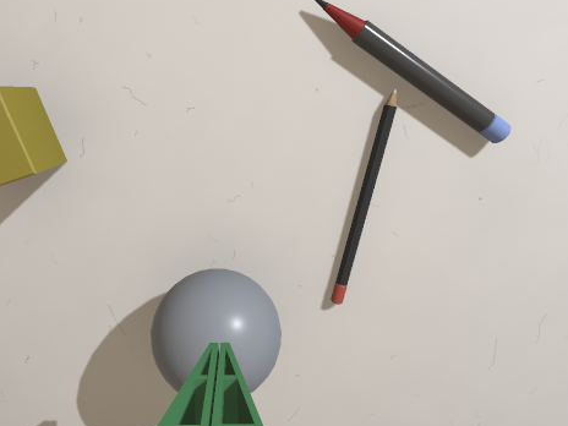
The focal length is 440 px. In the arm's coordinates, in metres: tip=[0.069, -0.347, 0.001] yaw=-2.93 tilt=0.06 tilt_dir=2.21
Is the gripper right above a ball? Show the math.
Ball: at (216, 320)
Going straight down, the gripper lands at: (222, 314)
Offset right in the image ≈ -0.003 m
Offset up in the image ≈ -0.001 m
Image right, in the arm's axes = (cos(yaw), sin(yaw)) = (cos(-2.93), sin(-2.93)) = (-0.978, -0.210)
Image up, in the arm's axes = (-sin(yaw), cos(yaw)) = (0.210, -0.978)
Move = offset right · image right + offset up · image up = -0.003 · (-0.978, -0.210) + (-0.001) · (0.210, -0.978) = (0.003, 0.002) m
New position = tip + move = (0.069, -0.347) + (0.003, 0.002) = (0.072, -0.345) m
Distance to move = √(0.003² + 0.002²) = 0.004 m
Lined up (within 0.02 m)? 0.004 < 0.02, so yes
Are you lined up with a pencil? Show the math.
Pencil: at (365, 197)
Going straight down, the gripper lands at: (222, 314)
Offset right in the image ≈ 0.077 m
Offset up in the image ≈ 0.042 m
Image right, in the arm's axes = (cos(yaw), sin(yaw)) = (cos(-2.93), sin(-2.93)) = (-0.978, -0.210)
Image up, in the arm's axes = (-sin(yaw), cos(yaw)) = (0.210, -0.978)
Move = offset right · image right + offset up · image up = 0.077 · (-0.978, -0.210) + 0.042 · (0.210, -0.978) = (-0.066, -0.057) m
New position = tip + move = (0.069, -0.347) + (-0.066, -0.057) = (0.003, -0.404) m
Distance to move = √((-0.066)² + (-0.057)²) = 0.087 m
Lined up (within 0.02 m)? 0.087 ≥ 0.02, so no
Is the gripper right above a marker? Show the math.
Marker: at (419, 74)
Going straight down, the gripper lands at: (222, 314)
Offset right in the image ≈ 0.099 m
Offset up in the image ≈ 0.105 m
Image right, in the arm's axes = (cos(yaw), sin(yaw)) = (cos(-2.93), sin(-2.93)) = (-0.978, -0.210)
Image up, in the arm's axes = (-sin(yaw), cos(yaw)) = (0.210, -0.978)
Move = offset right · image right + offset up · image up = 0.099 · (-0.978, -0.210) + 0.105 · (0.210, -0.978) = (-0.075, -0.123) m
New position = tip + move = (0.069, -0.347) + (-0.075, -0.123) = (-0.006, -0.470) m
Distance to move = √((-0.075)² + (-0.123)²) = 0.144 m
Lined up (within 0.02 m)? 0.144 ≥ 0.02, so no
